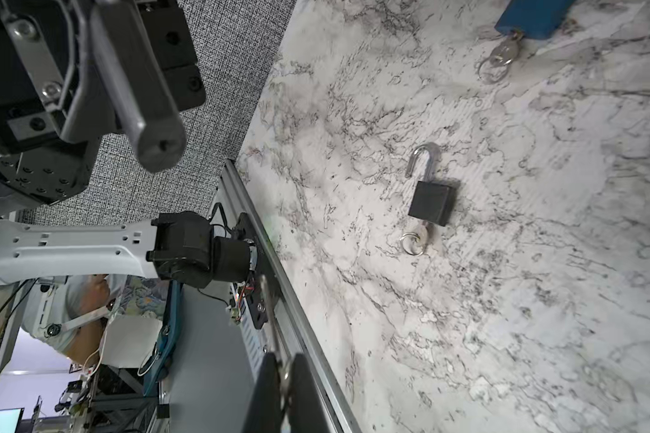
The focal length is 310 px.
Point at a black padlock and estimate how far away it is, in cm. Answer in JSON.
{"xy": [432, 205], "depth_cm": 23.2}
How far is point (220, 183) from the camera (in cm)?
74.5
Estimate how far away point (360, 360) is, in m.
0.271
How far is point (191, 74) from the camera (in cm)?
16.3
